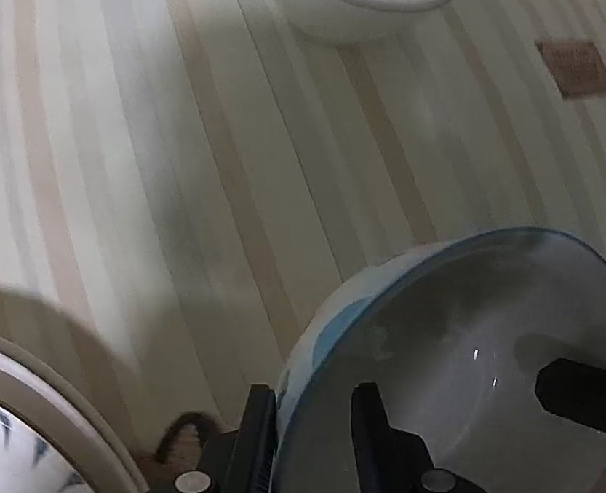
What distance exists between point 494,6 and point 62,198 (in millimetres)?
297

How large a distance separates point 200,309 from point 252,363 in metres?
0.035

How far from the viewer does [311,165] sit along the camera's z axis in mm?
221

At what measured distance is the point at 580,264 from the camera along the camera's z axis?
0.116 m

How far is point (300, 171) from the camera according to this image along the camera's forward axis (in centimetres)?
21.9

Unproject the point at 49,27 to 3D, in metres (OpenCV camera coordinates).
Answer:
(-0.147, -0.131, 0.207)

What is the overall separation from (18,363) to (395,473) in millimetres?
150

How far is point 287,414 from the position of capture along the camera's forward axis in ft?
0.317

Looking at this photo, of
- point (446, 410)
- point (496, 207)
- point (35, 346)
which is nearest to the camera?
point (446, 410)

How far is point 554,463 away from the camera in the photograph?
130 mm

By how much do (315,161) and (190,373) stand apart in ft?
0.392

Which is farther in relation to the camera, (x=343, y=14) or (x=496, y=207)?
(x=496, y=207)

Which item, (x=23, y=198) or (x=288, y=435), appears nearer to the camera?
(x=288, y=435)

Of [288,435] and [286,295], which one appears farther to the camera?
[286,295]

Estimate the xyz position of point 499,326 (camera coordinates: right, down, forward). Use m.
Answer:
(0.067, 0.026, 0.139)

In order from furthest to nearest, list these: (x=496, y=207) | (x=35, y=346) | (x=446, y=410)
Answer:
(x=496, y=207) → (x=35, y=346) → (x=446, y=410)

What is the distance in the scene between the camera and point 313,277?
0.698ft

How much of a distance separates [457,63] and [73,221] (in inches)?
9.17

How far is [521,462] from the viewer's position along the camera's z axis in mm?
136

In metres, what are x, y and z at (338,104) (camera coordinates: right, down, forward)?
(0.019, -0.075, 0.228)

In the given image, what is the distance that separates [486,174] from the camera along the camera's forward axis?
238 mm

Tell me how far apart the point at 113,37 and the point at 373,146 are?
0.156m

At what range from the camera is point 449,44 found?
0.812ft
